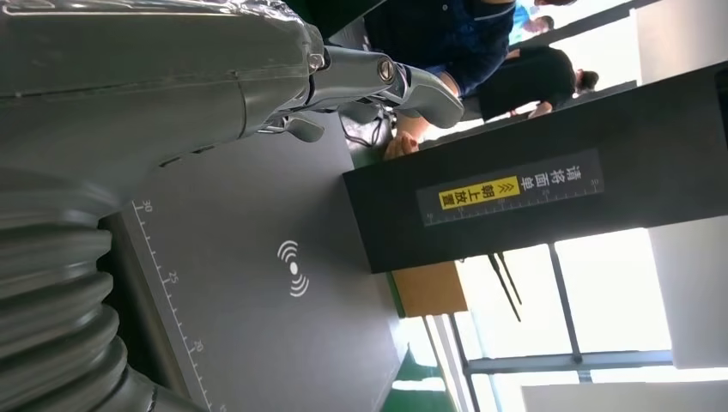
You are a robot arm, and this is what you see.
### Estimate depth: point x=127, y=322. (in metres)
0.222 metres.

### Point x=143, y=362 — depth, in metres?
0.224 metres.

